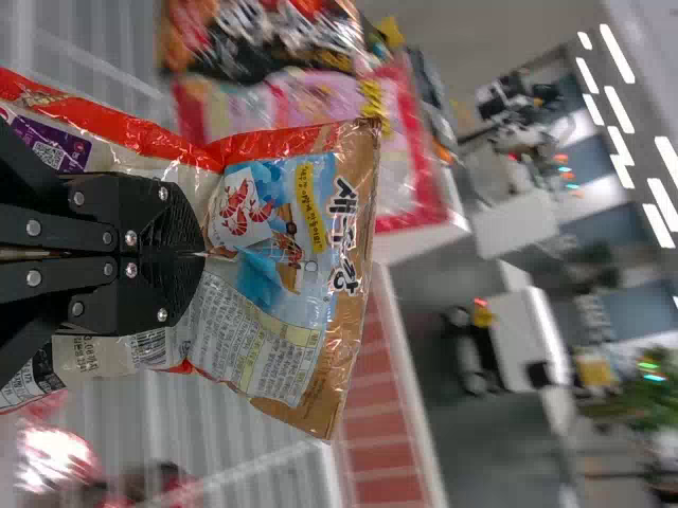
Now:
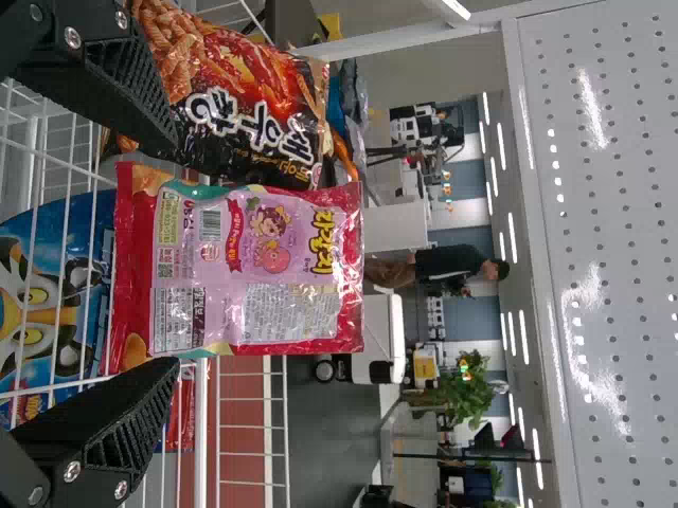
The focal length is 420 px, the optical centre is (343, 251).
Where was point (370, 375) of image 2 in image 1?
[530, 382]
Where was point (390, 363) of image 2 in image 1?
[548, 364]
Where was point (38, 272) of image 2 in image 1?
hidden
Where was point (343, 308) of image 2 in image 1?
[415, 175]
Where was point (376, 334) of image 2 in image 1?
[524, 336]
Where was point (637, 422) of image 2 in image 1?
out of view
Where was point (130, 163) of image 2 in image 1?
[181, 80]
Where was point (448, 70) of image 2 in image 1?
[522, 31]
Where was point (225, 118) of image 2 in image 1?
[254, 22]
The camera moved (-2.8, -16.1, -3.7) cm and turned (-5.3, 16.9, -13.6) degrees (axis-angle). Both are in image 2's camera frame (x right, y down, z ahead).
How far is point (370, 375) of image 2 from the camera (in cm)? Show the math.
In image 1: (530, 382)
Lens distortion: small
Corrected for the turn = (530, 382) rotated by (5.3, -16.9, 13.6) degrees = (366, 355)
Parallax in y = 355 - 375 = -20 px
Pixels from centre = 355 - 251 = 104 px
Depth = (focal length * move down - pixels from centre * move ahead) / parallax = (420 * (-16.1) - 104 * (-3.7)) / (-20) = (-6762 - (-384.8)) / (-20) = -6377.2 / (-20) = 318.9 cm
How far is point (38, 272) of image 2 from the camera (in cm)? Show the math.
In image 1: hidden, so can't triangulate
Depth ≈ 40.3 cm
